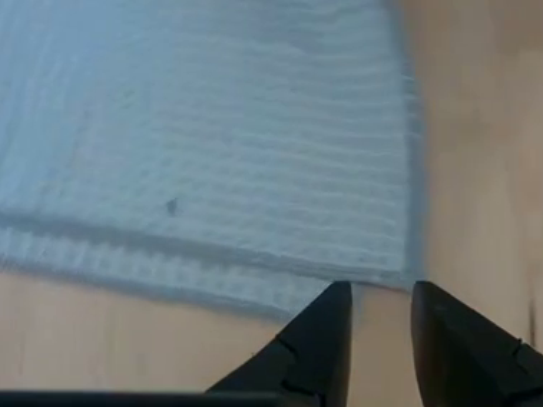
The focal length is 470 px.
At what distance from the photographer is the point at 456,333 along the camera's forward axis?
0.235 ft

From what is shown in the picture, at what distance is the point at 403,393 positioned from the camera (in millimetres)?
160

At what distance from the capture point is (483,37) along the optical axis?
196mm

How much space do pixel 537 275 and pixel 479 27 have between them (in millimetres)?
112

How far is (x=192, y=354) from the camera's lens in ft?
0.57

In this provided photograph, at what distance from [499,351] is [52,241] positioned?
0.18 meters

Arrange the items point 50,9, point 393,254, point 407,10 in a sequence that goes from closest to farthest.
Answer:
point 393,254 → point 407,10 → point 50,9

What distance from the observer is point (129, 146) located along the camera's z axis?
0.662ft

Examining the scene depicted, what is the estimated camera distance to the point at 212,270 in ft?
0.60

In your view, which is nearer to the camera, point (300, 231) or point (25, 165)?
point (300, 231)

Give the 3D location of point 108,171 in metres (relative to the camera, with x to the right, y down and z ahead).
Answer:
(-0.065, -0.013, 0.200)

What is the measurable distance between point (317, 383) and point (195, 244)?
5.17 inches

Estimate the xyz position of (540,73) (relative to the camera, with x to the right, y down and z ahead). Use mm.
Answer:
(116, -57, 188)

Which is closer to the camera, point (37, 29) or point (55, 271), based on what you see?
point (55, 271)

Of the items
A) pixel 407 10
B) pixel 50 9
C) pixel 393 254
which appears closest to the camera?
pixel 393 254

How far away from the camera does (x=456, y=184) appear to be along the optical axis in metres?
0.18

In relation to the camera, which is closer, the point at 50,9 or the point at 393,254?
the point at 393,254

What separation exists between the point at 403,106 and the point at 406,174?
0.099 ft

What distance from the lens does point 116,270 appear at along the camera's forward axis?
18.8 cm

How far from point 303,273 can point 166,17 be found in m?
0.13

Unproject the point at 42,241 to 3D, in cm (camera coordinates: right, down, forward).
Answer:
(-8.9, 1.5, 19.5)

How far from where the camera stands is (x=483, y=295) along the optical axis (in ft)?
0.54

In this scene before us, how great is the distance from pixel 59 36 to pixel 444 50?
0.556 ft
